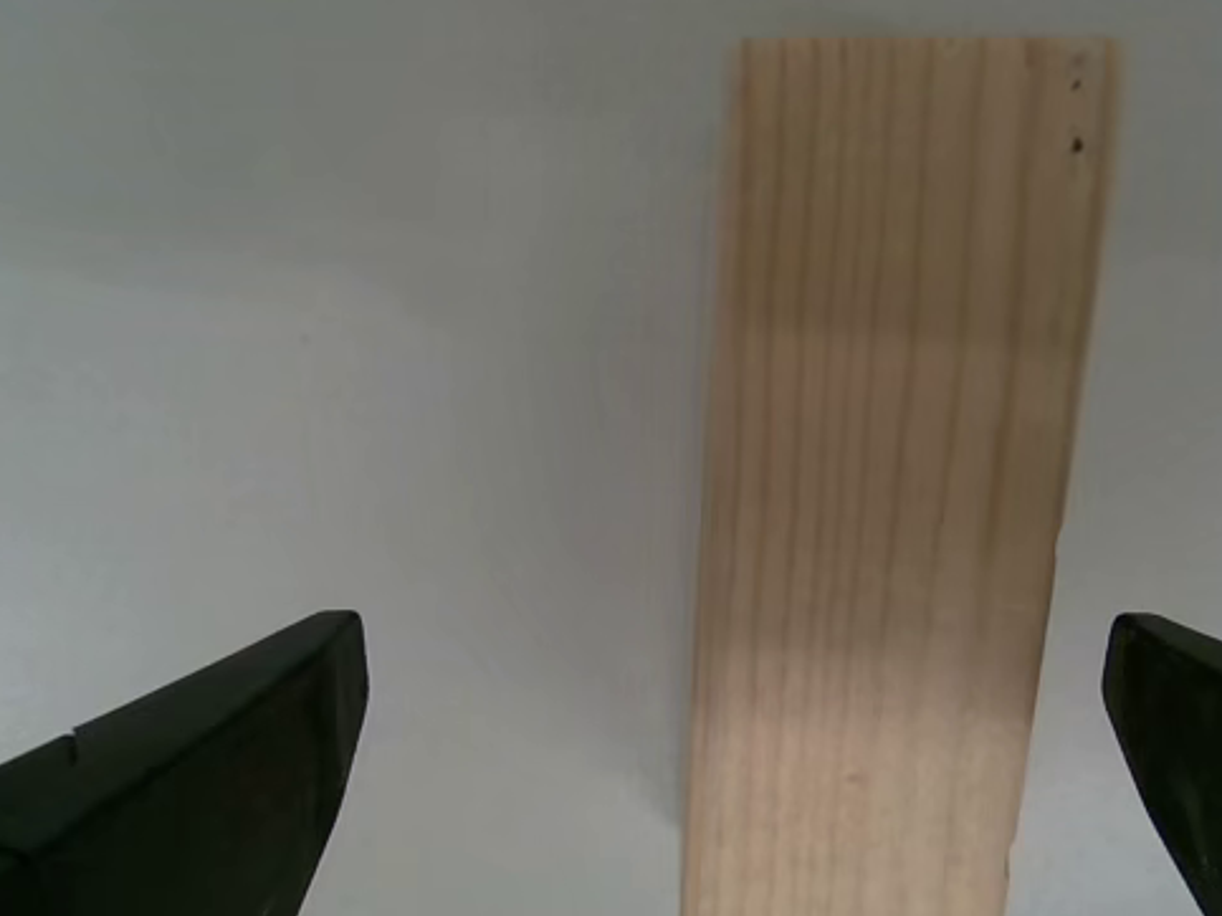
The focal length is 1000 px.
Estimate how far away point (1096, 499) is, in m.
0.162
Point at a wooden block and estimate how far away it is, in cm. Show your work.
Pixel: (914, 180)
Edge pixels: (702, 550), (1050, 577)
Apparent size = √((1050 − 702)² + (577 − 550)²) = 349 px
True size ≈ 3.7 cm
Distance from the camera = focal length × true size ÷ apparent size = 1000 × 3.7 ÷ 349 = 10.6 cm
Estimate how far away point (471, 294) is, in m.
0.163
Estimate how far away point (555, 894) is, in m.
0.186
